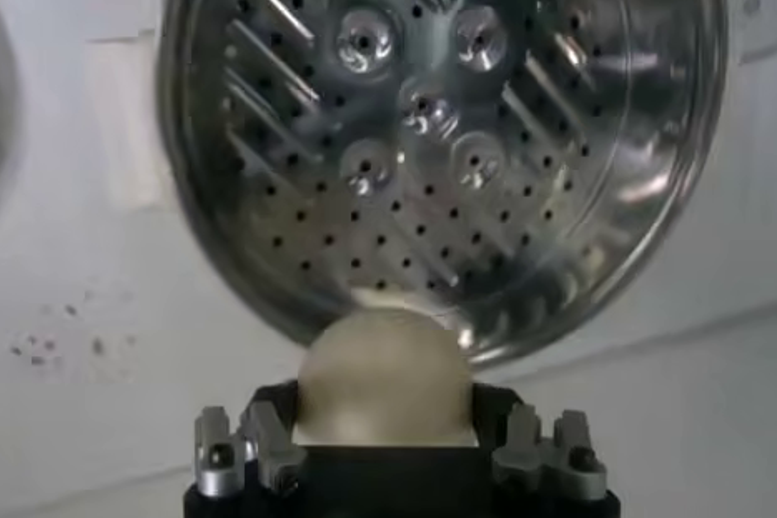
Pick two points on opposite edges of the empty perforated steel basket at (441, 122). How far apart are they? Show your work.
Real size ≈ 28.3 cm
Edges: (170, 162), (704, 162)
Size in the image = 704 - 170 = 534 px
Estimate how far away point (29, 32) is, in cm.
41.1
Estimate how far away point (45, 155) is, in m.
0.441
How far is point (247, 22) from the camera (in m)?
0.303
